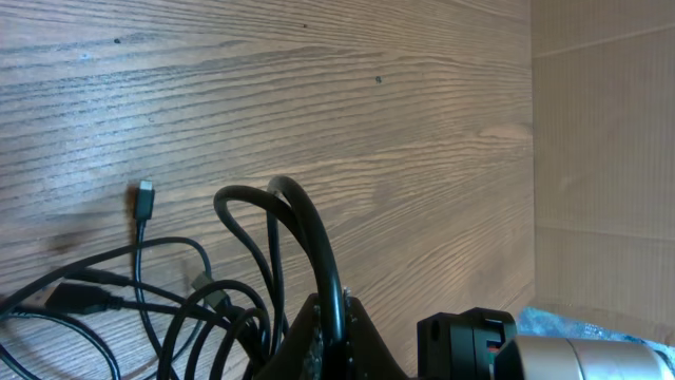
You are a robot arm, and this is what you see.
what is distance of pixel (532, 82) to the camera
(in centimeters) Somewhere near 74.6 cm.
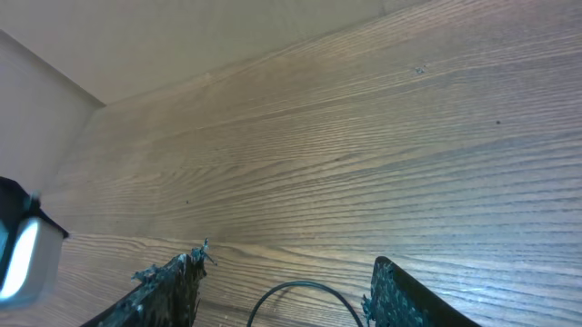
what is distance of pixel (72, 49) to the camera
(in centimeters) Somewhere near 68.9 cm.
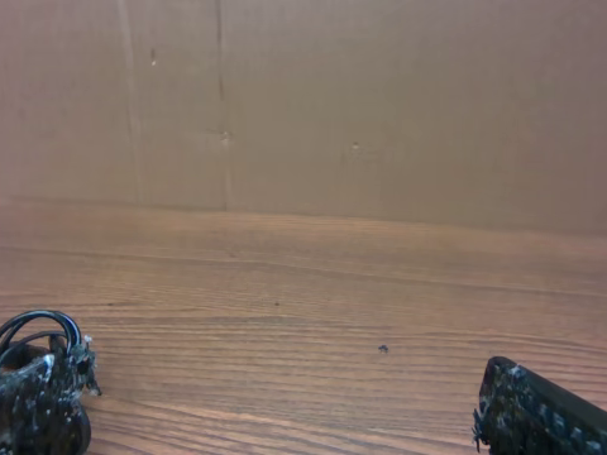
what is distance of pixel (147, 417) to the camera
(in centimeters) Somewhere near 29.7 cm.
